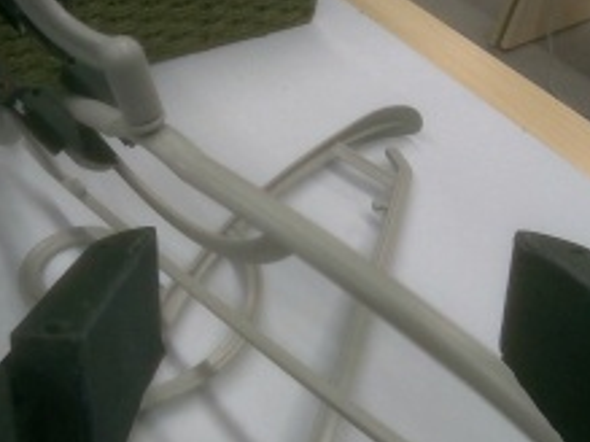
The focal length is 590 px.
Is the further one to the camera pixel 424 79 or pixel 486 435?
pixel 424 79

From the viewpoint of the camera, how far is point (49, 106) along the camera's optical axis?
21.9 cm

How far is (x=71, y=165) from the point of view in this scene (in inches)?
14.80

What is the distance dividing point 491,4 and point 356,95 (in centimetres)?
188.4

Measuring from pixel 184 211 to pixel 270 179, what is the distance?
6.4 cm

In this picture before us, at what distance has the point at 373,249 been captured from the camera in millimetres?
361

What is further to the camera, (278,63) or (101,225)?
(278,63)

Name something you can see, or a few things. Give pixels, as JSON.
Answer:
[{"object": "lifted hanger", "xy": [383, 295]}]

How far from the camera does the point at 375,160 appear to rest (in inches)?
16.47

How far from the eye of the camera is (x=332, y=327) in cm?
31.9

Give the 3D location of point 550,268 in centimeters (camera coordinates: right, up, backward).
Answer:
(3.7, -0.7, -8.5)

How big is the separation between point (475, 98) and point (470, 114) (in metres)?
0.024

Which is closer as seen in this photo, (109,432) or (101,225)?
(109,432)

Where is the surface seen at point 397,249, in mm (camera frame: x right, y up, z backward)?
(63, -18, -363)

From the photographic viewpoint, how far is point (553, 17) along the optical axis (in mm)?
1919

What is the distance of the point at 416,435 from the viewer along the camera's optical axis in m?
0.284

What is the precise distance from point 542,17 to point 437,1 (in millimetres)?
370

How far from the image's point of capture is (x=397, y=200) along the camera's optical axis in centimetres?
37.2
